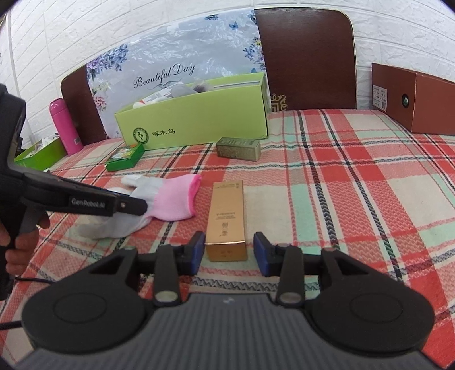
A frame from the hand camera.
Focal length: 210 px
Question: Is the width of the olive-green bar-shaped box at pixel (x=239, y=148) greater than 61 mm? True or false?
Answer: False

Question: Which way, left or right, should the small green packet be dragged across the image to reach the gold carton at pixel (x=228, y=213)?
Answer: Right

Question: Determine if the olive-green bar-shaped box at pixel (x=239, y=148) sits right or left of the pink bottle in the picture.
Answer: Right

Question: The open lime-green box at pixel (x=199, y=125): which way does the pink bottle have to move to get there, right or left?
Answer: Right

